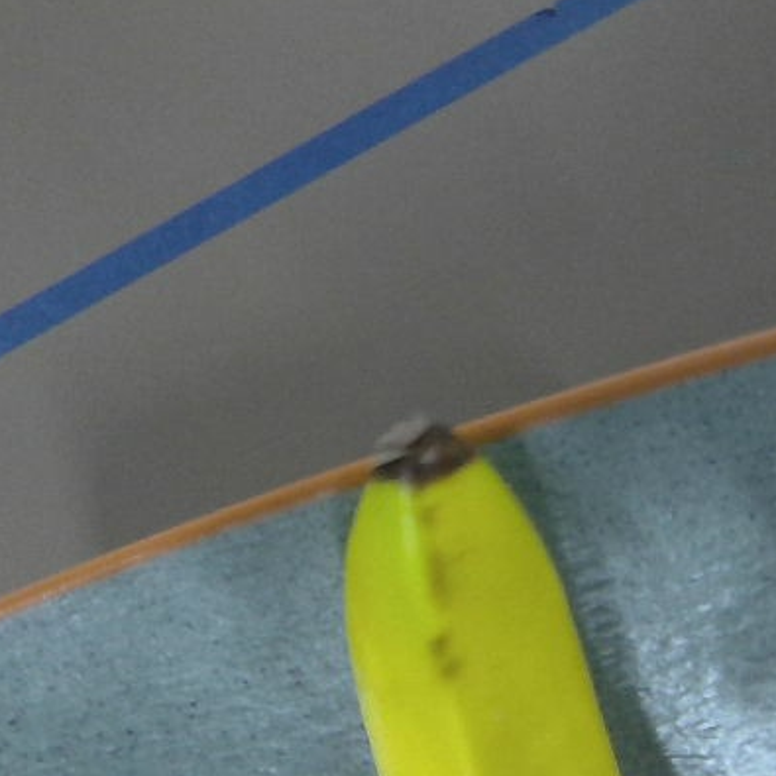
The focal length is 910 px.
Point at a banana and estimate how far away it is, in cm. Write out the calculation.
Position in the image: (486, 731)
Endpoints: (364, 719), (579, 650)
Apparent size = √((579 - 364)² + (719 - 650)²) = 226 px
Actual size ≈ 3.9 cm
Depth = focal length · actual size / apparent size = 910 · 3.9 / 226 = 15.7 cm
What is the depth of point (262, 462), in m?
0.238
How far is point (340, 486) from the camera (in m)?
0.176
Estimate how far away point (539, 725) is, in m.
0.149
